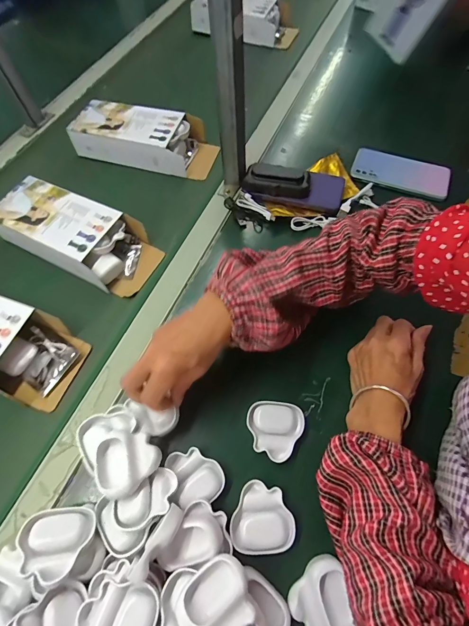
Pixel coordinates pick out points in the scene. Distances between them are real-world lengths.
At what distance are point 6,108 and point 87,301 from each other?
0.512 m

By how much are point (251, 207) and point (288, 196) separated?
0.061 m

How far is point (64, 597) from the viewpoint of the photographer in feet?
0.899

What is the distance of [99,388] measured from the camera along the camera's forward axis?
39.6 centimetres

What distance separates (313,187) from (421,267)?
280mm

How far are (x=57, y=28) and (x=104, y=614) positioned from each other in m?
1.550

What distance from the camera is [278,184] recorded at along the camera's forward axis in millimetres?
508

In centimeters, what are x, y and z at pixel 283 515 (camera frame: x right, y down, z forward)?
(5.0, 20.8, 32.6)

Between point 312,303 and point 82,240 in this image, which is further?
point 82,240

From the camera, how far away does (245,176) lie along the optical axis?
0.524 meters

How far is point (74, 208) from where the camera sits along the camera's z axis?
0.472 metres

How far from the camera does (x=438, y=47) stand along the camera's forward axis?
1.796 ft

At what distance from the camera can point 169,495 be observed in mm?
319

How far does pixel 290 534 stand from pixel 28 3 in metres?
1.554

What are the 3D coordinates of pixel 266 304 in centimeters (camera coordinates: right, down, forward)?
(3.1, -0.8, 30.5)

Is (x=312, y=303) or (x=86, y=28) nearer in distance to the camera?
(x=312, y=303)

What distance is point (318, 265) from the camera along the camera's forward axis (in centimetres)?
34.0

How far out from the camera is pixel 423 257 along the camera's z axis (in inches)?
11.19

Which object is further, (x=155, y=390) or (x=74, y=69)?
(x=74, y=69)

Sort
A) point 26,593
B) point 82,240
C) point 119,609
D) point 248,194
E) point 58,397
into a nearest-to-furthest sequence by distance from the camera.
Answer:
point 119,609, point 26,593, point 58,397, point 82,240, point 248,194

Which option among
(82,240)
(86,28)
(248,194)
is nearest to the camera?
(82,240)

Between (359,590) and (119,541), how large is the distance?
22.0cm

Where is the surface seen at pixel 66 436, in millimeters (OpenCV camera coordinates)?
(-197, 144, 372)
